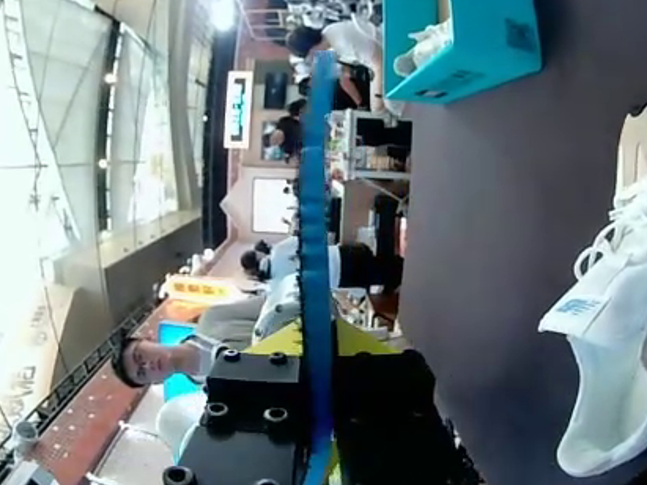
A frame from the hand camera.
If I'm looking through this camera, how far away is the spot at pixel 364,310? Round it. Its depth is about 314 centimeters.
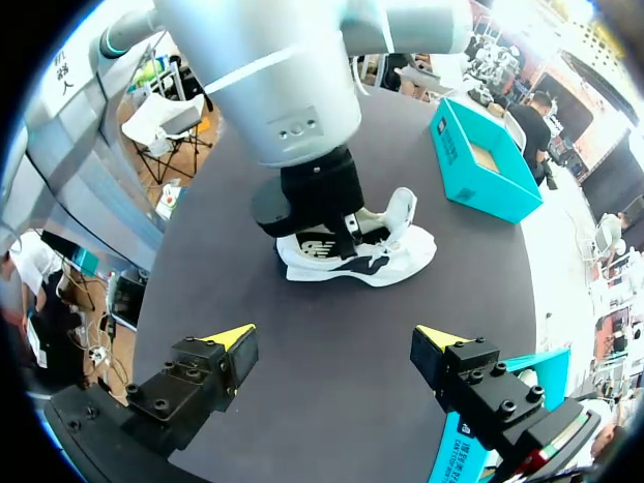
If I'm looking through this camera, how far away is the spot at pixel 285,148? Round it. Its depth is about 13 centimeters.
